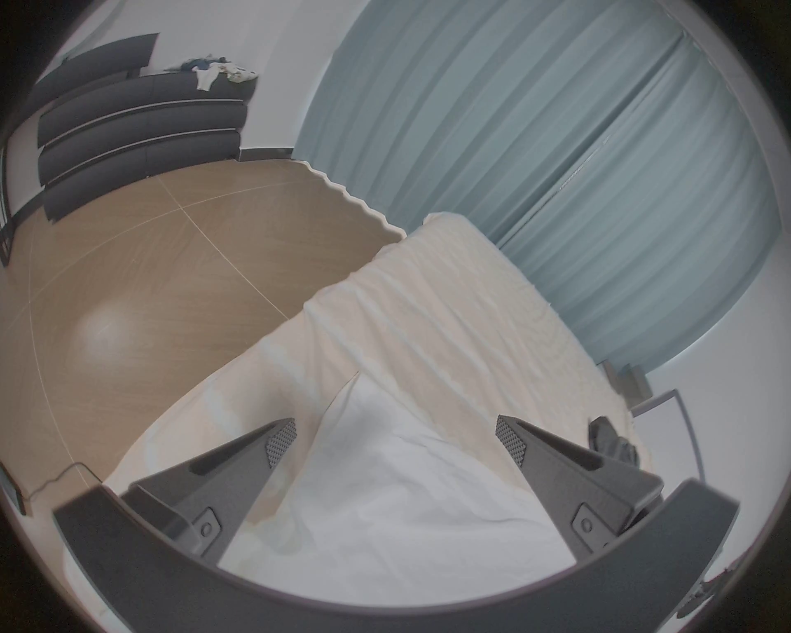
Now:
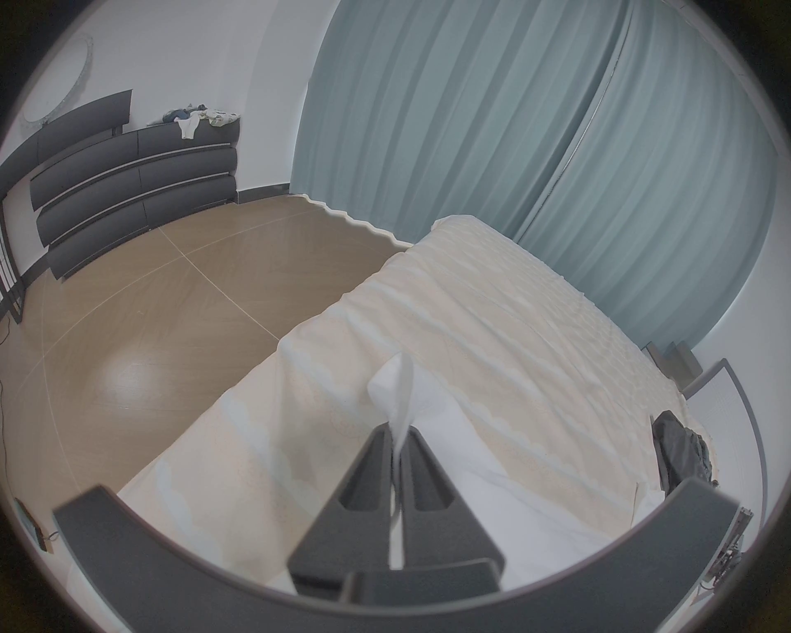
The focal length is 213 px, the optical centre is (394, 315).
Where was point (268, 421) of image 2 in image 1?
[300, 359]
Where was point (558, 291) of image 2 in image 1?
[526, 298]
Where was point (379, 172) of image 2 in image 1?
[384, 155]
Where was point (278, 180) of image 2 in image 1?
[283, 144]
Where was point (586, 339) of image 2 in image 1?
[540, 342]
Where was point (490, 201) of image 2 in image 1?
[483, 204]
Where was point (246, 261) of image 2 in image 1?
[243, 223]
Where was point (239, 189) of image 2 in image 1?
[242, 147]
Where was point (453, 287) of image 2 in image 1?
[436, 280]
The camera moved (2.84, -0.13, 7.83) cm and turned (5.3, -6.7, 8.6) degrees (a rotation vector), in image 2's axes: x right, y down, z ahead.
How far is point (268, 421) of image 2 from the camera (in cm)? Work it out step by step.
Match in image 1: (300, 359)
Lens distortion: too large to triangulate
Depth ≈ 13.2 cm
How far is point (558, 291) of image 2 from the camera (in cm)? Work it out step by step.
Match in image 1: (526, 298)
Lens distortion: too large to triangulate
Depth ≈ 60.0 cm
